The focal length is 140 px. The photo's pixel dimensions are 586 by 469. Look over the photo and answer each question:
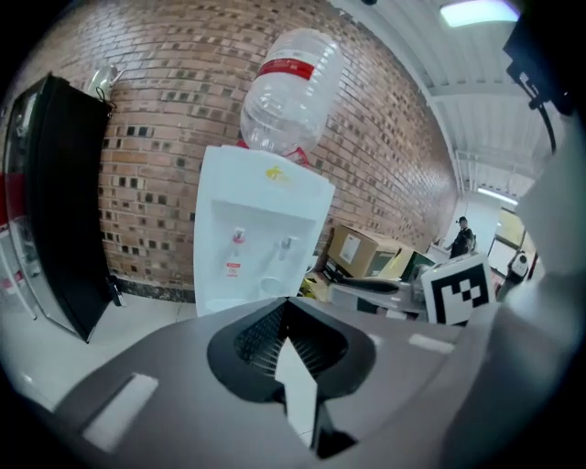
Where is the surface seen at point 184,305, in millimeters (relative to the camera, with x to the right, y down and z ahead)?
(-662, 450, 675)

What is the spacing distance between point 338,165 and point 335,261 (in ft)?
1.950

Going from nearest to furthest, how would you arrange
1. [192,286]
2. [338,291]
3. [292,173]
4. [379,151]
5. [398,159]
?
[338,291], [292,173], [192,286], [379,151], [398,159]

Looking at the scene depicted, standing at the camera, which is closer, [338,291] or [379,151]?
[338,291]

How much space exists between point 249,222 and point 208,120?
56.4 centimetres

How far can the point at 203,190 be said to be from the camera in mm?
226

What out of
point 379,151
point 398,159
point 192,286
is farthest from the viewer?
point 398,159

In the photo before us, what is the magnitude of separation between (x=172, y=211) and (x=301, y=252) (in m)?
0.628

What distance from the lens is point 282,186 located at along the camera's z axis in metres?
0.271

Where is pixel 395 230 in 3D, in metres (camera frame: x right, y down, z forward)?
(1.093, -0.029, 1.258)

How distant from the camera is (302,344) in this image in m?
0.081

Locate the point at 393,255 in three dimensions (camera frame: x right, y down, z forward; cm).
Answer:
(58.7, 12.7, 68.7)

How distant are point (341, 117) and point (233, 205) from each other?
831mm

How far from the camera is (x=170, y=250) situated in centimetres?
58.5

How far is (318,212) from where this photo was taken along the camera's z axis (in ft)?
1.067

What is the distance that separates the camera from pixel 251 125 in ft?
0.945

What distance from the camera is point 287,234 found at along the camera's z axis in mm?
322

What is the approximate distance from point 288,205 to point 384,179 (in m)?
1.047

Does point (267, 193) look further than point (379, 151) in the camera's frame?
No

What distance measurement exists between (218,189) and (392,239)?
45.24 inches

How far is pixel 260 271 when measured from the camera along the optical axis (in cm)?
35.1

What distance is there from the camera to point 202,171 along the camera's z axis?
0.215 meters

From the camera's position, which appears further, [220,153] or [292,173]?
[292,173]
